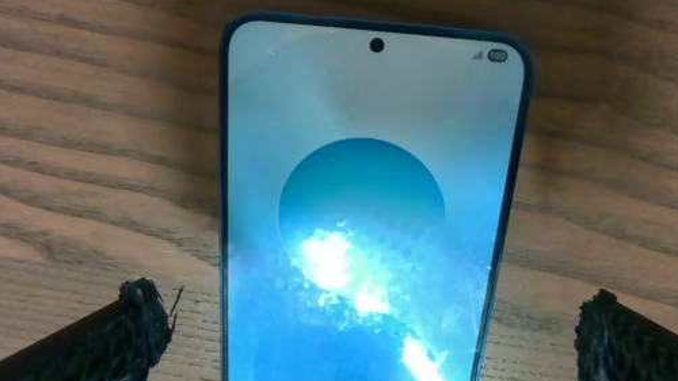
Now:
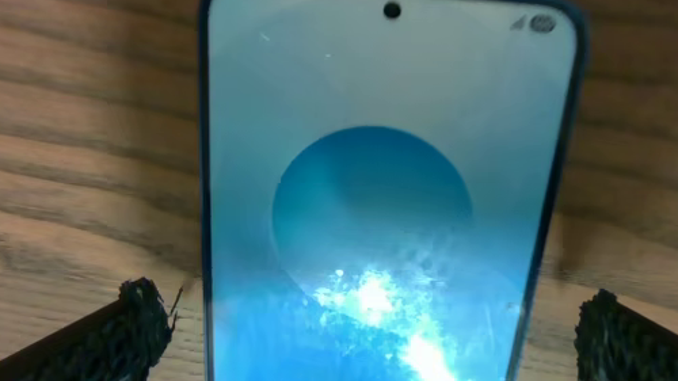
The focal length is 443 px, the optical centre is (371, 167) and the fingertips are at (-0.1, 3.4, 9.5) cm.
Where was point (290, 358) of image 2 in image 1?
[293, 333]
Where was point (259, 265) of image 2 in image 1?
[268, 254]
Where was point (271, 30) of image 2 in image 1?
[281, 60]
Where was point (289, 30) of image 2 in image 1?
[296, 61]
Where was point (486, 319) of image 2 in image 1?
[457, 299]
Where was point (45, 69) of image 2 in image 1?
[89, 91]
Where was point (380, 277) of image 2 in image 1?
[369, 263]
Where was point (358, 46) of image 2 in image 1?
[350, 74]
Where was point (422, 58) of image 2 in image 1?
[401, 84]
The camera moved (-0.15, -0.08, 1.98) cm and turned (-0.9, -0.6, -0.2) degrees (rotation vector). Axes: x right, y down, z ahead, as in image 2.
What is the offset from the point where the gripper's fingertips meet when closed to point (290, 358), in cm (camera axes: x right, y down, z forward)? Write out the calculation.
Match in image 1: (293, 333)
Lens distortion: small
Without the rotation = (293, 333) rotated by (0.9, 0.6, 0.2) degrees = (298, 325)
Parallax in y = 325 - 358 = -33 px
Pixels from centre = 325 - 167 = 158 px
Depth = (focal length × move down - pixels from centre × move ahead) / parallax = (443 × (-0.08) - 158 × 1.98) / (-33) = (-35.44 - 312.84) / (-33) = -348.28 / (-33) = 10.6 cm
Right of the camera = (x - centre x) × depth / focal length = (290 - 371) × 10.6 / 443 = -1.9 cm
Down from the camera = (y - centre y) × depth / focal length = (358 - 167) × 10.6 / 443 = 4.6 cm
Offset = (right, down, depth) - fingertips = (-1.9, 4.6, 10.6) - (-0.1, 3.4, 9.5) = (-1.8, 1.2, 1.1) cm
Between the fingers? maybe
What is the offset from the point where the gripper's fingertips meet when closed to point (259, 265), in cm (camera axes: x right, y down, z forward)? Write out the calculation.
Match in image 1: (268, 254)
Lens distortion: small
Without the rotation = (268, 254) rotated by (0.9, 0.6, 0.2) degrees = (273, 246)
Parallax in y = 246 - 265 = -19 px
Pixels from centre = 246 - 167 = 79 px
Depth = (focal length × move down - pixels from centre × move ahead) / parallax = (443 × (-0.08) - 79 × 1.98) / (-19) = (-35.44 - 156.42) / (-19) = -191.86 / (-19) = 10.1 cm
Right of the camera = (x - centre x) × depth / focal length = (259 - 371) × 10.1 / 443 = -2.6 cm
Down from the camera = (y - centre y) × depth / focal length = (265 - 167) × 10.1 / 443 = 2.2 cm
Offset = (right, down, depth) - fingertips = (-2.6, 2.2, 10.1) - (-0.1, 3.4, 9.5) = (-2.5, -1.2, 0.6) cm
Between the fingers? maybe
